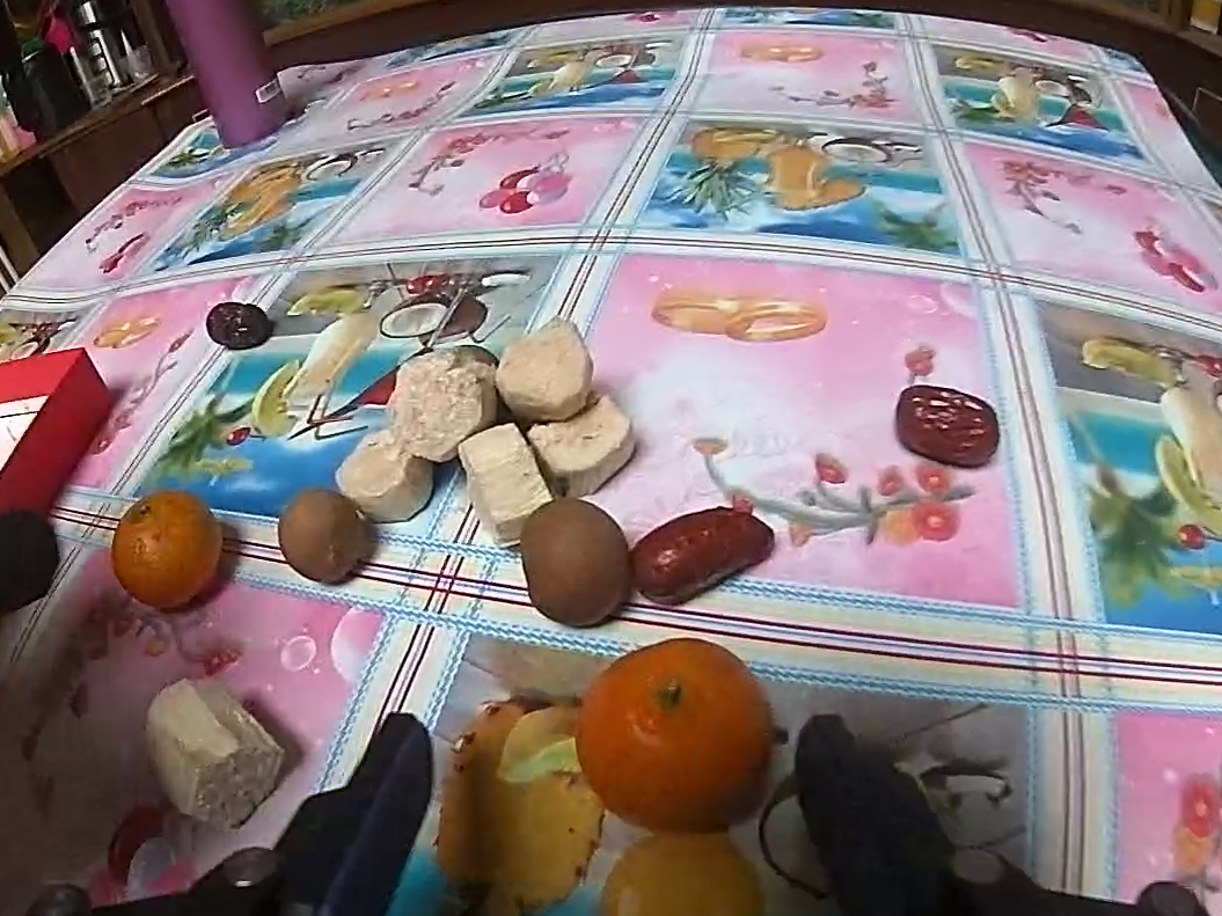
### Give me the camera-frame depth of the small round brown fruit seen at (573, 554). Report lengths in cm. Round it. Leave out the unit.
14

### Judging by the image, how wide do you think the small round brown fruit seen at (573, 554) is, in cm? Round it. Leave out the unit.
2

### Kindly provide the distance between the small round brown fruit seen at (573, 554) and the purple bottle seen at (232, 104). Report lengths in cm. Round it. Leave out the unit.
53

